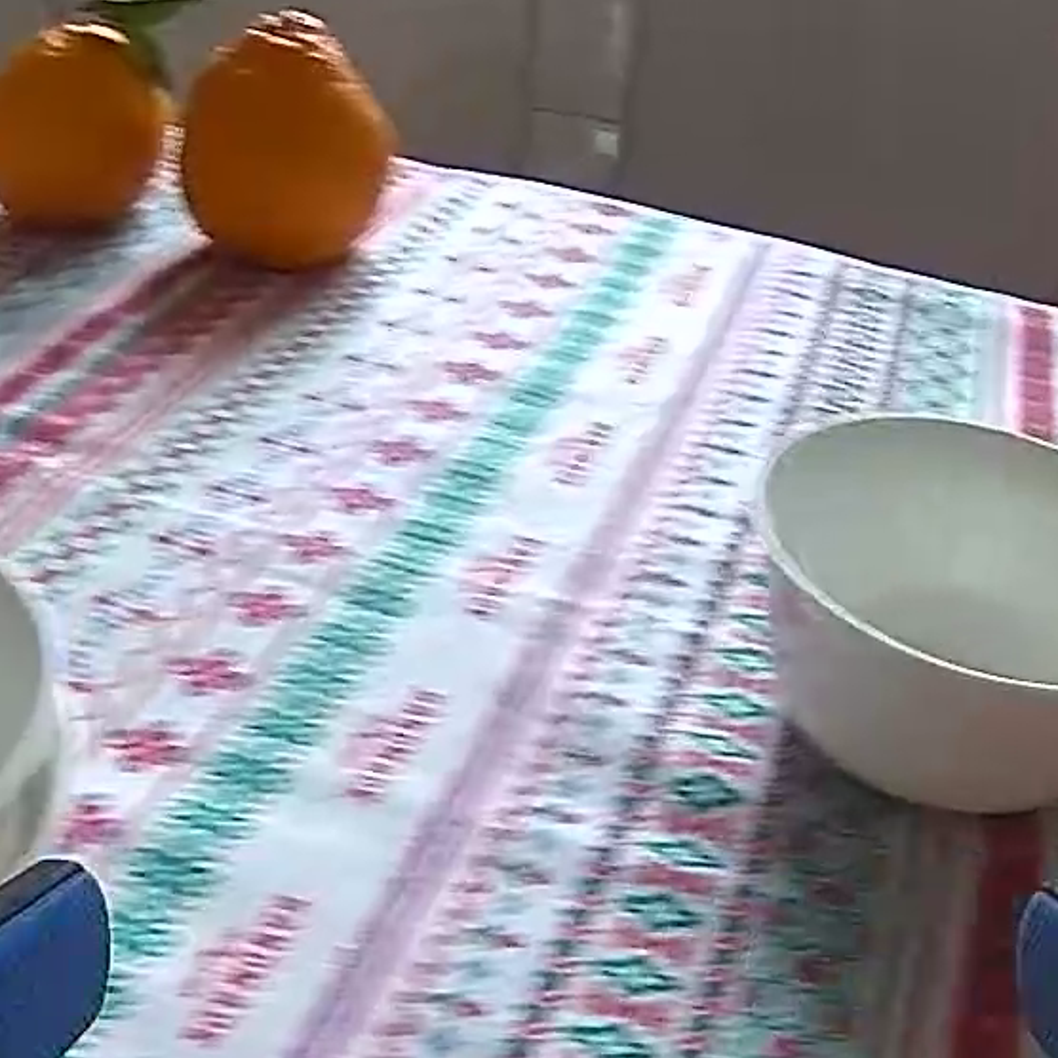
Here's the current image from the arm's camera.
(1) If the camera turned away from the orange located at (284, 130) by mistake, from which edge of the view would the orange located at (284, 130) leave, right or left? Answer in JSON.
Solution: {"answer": "left"}
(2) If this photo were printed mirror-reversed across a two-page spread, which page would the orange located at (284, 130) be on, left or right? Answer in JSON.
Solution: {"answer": "right"}
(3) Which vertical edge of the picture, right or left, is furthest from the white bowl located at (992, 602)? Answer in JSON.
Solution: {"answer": "left"}
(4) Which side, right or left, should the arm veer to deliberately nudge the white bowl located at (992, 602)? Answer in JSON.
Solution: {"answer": "right"}
